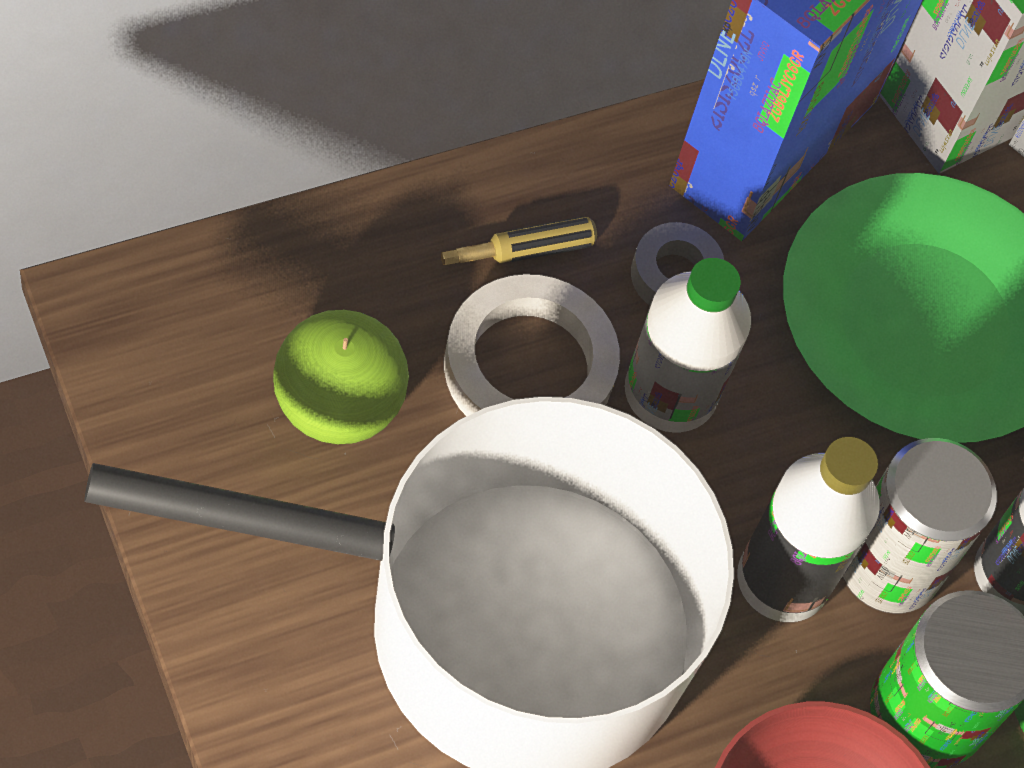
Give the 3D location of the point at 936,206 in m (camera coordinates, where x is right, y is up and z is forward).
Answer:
(0.286, 0.120, 1.612)

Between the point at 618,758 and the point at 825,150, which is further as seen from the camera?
the point at 825,150

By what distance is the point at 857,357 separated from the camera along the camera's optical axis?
61.57 inches

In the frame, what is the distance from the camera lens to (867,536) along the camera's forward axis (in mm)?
1437

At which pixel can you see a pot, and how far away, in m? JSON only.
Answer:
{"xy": [517, 577], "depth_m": 1.464}

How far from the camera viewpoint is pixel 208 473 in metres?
1.48

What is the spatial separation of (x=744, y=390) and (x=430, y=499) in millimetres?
233

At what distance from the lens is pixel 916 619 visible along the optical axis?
4.883ft

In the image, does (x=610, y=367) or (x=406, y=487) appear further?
(x=610, y=367)

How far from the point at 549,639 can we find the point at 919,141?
1.499ft

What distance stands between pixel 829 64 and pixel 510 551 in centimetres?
35.5

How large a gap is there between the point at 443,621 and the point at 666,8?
85.3cm

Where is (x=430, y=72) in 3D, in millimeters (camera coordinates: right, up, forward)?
(-70, 269, 2069)

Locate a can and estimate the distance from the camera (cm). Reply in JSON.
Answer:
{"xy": [922, 524], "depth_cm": 138.2}

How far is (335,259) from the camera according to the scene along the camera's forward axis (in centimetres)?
155.5

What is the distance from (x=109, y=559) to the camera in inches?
86.17

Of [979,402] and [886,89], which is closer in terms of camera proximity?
[979,402]

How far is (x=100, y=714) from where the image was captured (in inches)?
83.51

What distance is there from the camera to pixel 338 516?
52.90 inches
